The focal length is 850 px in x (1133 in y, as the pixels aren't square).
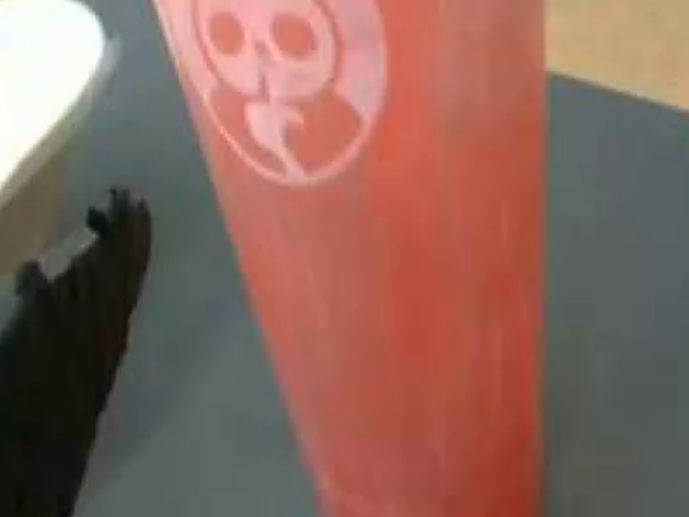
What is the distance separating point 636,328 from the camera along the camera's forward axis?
10.74 inches

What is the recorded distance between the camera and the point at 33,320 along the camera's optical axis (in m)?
0.101

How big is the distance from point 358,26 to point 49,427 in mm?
59

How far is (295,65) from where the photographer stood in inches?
5.07

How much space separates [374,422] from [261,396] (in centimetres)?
12.5

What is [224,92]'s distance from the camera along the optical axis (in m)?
0.139

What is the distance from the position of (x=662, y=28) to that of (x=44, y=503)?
0.359 metres

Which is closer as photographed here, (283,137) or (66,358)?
(66,358)

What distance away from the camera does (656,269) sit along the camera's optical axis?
28.8cm

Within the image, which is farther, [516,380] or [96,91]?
[96,91]

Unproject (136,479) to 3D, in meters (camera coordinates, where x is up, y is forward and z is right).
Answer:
(-0.053, 0.279, -0.066)

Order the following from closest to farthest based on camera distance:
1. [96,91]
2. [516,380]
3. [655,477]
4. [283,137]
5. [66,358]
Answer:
[66,358] → [283,137] → [516,380] → [655,477] → [96,91]

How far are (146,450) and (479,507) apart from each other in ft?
0.438

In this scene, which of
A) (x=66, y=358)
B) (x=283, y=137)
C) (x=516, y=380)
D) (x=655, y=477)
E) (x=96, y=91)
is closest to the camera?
(x=66, y=358)

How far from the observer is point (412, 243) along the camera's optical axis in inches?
5.83

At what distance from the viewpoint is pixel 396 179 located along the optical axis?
140 millimetres

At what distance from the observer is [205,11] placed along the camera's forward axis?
13.3cm

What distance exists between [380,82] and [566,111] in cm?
25.0

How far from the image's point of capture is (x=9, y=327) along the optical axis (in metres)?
0.097

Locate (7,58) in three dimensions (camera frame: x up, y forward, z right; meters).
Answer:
(0.057, 0.331, -0.126)

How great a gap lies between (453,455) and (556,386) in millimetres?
96

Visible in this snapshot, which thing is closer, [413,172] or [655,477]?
[413,172]

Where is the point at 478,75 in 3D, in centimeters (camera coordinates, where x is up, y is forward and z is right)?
(2.3, 13.9, 2.2)
